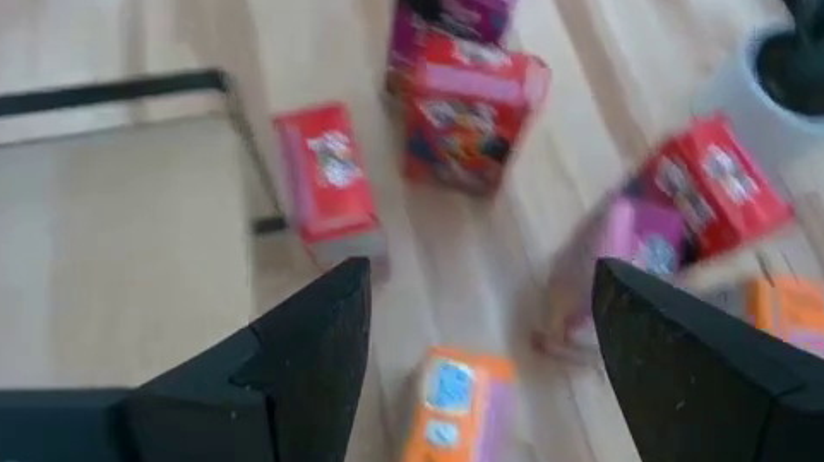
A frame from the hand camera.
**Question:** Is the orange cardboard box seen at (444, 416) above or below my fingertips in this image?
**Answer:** Below.

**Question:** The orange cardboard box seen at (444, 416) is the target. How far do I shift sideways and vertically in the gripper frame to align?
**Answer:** Left: 0.6cm and down: 11.9cm.

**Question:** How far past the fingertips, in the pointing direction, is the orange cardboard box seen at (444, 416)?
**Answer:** Roughly 9.1cm.

